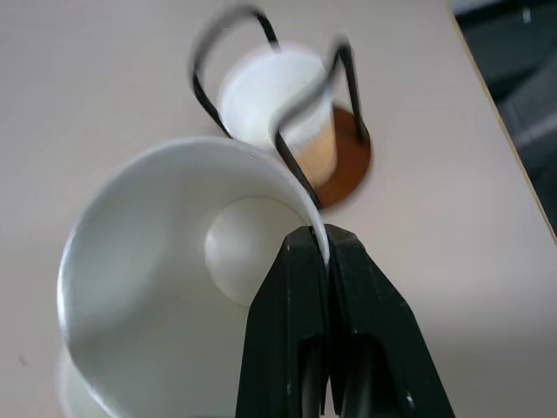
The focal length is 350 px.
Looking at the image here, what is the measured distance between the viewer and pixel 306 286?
0.066 meters

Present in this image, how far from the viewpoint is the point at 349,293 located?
64 millimetres

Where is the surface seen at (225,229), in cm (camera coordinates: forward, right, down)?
(15.1, -2.3, 0.9)

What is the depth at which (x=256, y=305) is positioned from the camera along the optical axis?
6.5cm

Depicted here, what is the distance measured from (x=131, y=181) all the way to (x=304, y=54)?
0.171 m

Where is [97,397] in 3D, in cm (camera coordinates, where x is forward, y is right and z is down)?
(7.9, -4.2, 4.4)

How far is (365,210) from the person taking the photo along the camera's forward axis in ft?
0.858

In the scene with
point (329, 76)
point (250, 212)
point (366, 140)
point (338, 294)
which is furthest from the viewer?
point (366, 140)

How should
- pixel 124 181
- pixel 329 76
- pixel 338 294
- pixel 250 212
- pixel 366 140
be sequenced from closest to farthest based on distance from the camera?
pixel 338 294, pixel 124 181, pixel 250 212, pixel 329 76, pixel 366 140

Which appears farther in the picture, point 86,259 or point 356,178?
point 356,178

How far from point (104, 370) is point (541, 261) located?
0.833ft

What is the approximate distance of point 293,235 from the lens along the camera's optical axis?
0.081 metres

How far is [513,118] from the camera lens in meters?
0.510

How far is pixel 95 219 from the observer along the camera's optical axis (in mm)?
87

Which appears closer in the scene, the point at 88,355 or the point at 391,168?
the point at 88,355

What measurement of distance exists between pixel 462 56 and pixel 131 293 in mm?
301

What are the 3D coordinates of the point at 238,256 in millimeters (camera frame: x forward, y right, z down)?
(151, -18, 21)

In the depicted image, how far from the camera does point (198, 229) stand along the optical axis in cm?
14.5

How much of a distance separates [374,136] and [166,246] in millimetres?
203

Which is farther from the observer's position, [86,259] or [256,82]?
[256,82]

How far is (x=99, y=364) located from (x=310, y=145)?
171 mm

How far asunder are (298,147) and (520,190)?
0.160 m

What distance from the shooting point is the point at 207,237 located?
15.1 cm
